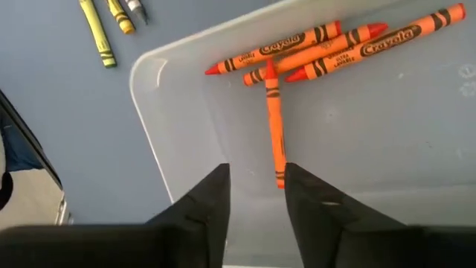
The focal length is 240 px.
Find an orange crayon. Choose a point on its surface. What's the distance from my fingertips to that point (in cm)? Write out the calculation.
Where the fingertips would meet: at (260, 174), depth ≈ 10.9 cm
Orange crayon: at (317, 34), depth ≈ 13.9 cm
Forward = object depth − fingertip depth = 13.9 − 10.9 = 3.0 cm
Right of the fingertips ≈ 3.6 cm
Down from the fingertips ≈ -7.5 cm
Distance = √(forward² + right² + down²) = √(3.0² + 3.6² + (-7.5)²) = 8.8 cm
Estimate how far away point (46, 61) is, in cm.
22.8
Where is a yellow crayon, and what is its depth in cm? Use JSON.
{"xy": [91, 18], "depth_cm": 18.6}
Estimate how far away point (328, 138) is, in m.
0.164
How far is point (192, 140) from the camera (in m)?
0.205
